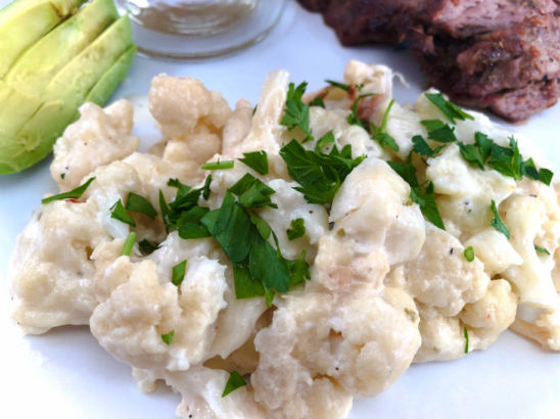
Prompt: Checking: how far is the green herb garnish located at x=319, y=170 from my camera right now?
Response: About 21.5 centimeters from the camera.

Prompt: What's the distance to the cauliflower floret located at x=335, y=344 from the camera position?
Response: About 19.9 centimeters from the camera.

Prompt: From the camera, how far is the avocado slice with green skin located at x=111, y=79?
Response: Looks like 27.8 centimeters.

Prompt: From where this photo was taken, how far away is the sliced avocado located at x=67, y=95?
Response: Around 26.0 centimeters.

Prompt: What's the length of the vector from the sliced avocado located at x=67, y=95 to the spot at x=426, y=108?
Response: I get 10.2 centimeters.

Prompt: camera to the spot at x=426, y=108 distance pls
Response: Its depth is about 24.4 centimeters.

